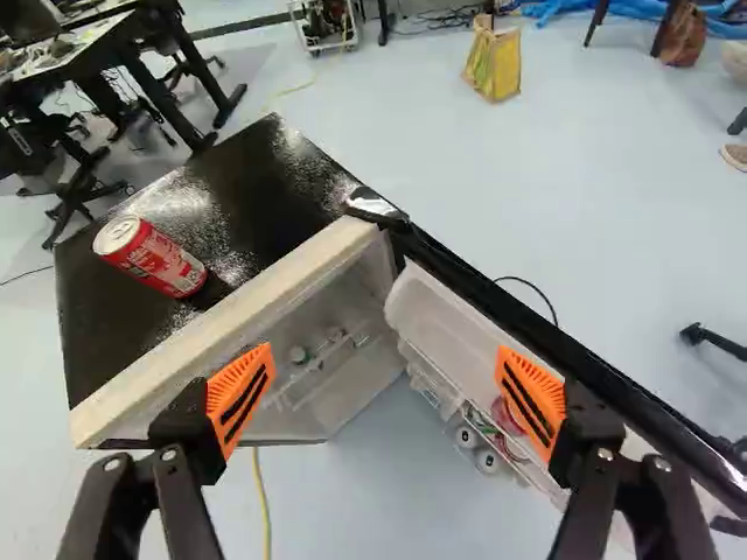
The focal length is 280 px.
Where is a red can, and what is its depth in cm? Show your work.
Position in the image: (161, 258)
Edges: (138, 280), (164, 235)
Size in the image = √((164 - 138)² + (280 - 235)²) = 52 px
Real size ≈ 6.0 cm
Depth = focal length · real size / size in the image = 280 · 6.0 / 52 = 32.3 cm
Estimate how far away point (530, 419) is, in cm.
13.8
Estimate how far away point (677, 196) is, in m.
1.248
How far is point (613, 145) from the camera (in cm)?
145.5
